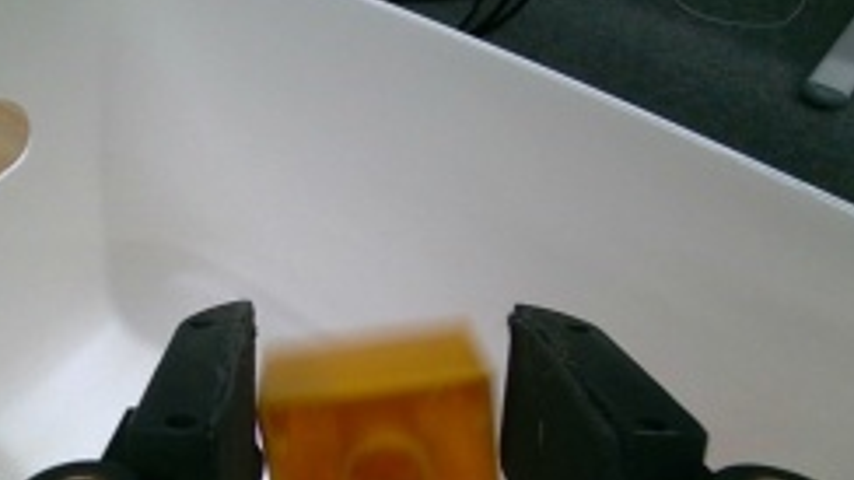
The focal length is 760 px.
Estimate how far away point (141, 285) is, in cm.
30.5
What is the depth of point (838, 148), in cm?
122.6
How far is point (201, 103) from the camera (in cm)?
24.4
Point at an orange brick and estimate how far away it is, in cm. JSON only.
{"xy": [376, 404], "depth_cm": 9.5}
